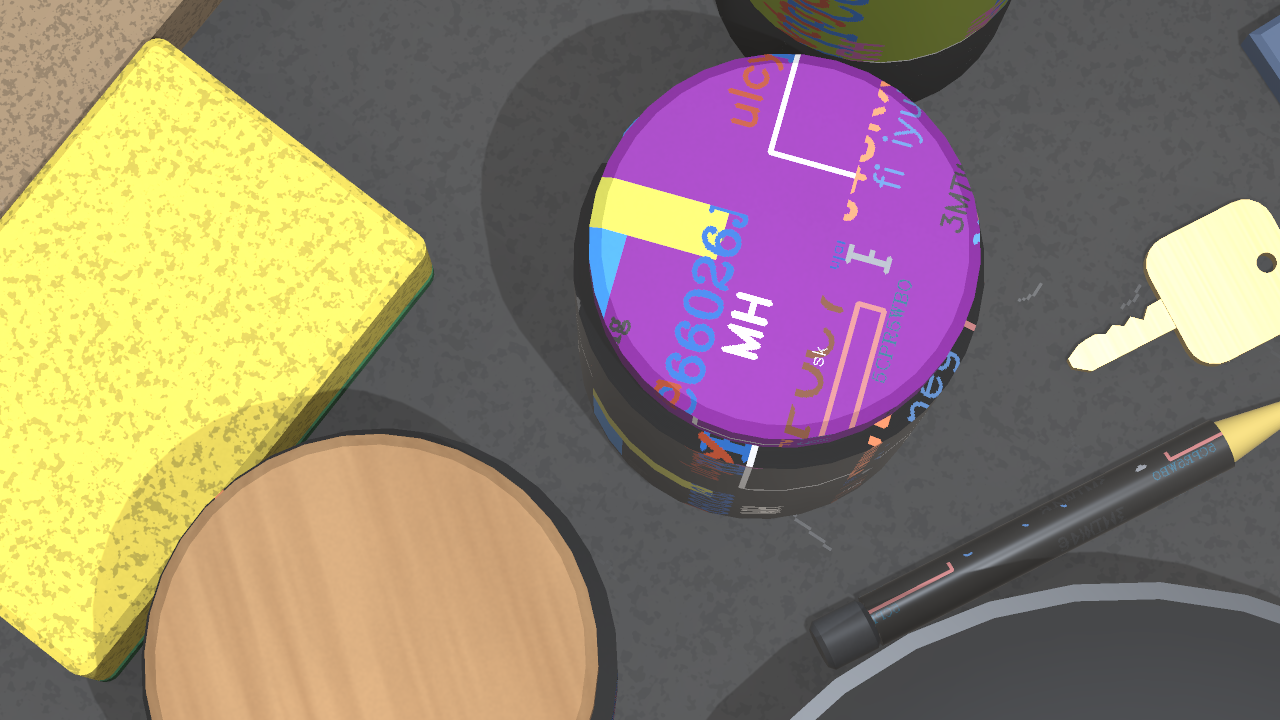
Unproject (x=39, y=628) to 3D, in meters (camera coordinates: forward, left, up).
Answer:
(0.573, 0.109, -0.049)

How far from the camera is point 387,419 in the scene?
0.610 m

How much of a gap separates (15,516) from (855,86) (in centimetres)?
17.9

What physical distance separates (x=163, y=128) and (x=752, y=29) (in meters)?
0.112

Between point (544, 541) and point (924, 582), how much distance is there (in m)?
0.110

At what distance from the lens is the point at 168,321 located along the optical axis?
0.582 meters

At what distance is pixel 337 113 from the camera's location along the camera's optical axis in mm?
619

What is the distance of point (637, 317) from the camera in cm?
50.1

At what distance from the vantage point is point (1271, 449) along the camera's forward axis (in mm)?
611

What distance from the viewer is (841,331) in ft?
1.644

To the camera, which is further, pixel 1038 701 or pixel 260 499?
pixel 1038 701

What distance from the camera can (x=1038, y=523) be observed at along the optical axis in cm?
59.8

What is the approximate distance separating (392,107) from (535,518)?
13.5 centimetres

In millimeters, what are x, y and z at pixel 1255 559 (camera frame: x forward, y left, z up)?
(607, -119, -38)

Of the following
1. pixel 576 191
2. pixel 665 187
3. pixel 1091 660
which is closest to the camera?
pixel 665 187

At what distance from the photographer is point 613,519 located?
60.8 centimetres

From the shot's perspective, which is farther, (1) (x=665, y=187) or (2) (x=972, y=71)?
(2) (x=972, y=71)

